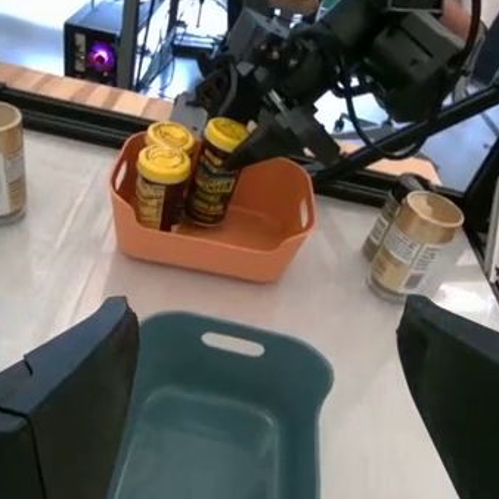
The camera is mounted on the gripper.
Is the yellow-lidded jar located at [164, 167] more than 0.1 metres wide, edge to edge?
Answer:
Nope
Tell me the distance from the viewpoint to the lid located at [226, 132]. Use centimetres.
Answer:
47.6 centimetres
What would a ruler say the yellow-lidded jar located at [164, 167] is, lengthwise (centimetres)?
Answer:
7.9 centimetres
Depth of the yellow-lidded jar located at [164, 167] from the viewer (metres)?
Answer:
0.432 metres
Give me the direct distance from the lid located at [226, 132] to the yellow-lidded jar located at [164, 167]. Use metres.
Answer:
0.083 metres
